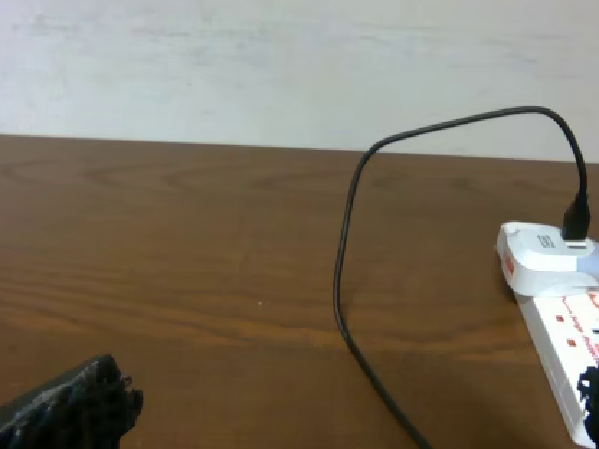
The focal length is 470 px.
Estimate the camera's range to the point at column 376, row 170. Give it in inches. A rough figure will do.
about 22 in
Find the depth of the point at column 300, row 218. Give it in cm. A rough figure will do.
about 46 cm
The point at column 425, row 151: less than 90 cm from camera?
yes
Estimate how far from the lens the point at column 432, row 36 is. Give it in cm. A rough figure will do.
about 53 cm
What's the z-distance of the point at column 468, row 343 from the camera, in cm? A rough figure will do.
about 32 cm
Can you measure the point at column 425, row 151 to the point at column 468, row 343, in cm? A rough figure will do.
about 34 cm
